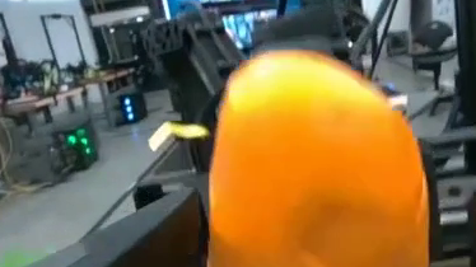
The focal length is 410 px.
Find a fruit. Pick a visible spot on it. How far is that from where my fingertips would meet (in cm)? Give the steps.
Where the fingertips would meet: at (331, 212), depth ≈ 11.0 cm
Fruit: at (316, 200), depth ≈ 9.1 cm
Forward = object depth − fingertip depth = 9.1 − 11.0 = -1.9 cm
Right of the fingertips ≈ -0.5 cm
Down from the fingertips ≈ -0.6 cm
Straight-line distance = √(forward² + right² + down²) = √((-1.9)² + (-0.5)² + (-0.6)²) = 2.1 cm
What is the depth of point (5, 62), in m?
4.534
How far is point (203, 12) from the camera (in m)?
0.442
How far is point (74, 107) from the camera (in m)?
5.232
